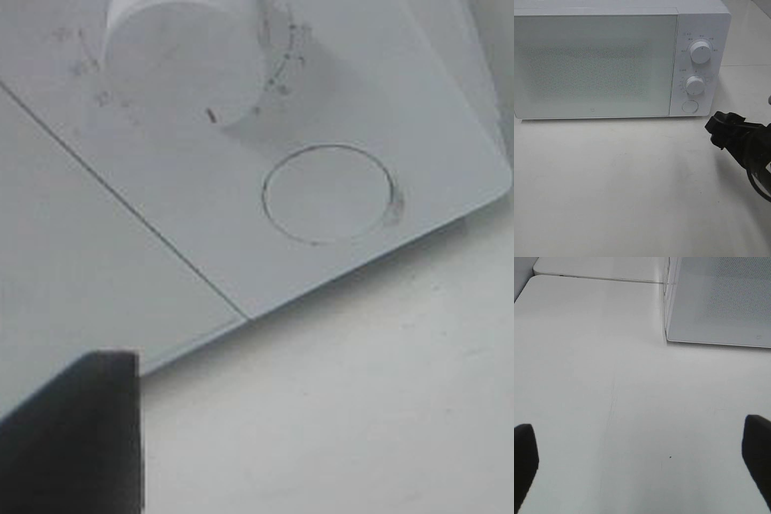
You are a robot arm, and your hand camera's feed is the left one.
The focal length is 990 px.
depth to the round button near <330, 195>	270 millimetres.
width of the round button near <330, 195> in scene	35 millimetres.
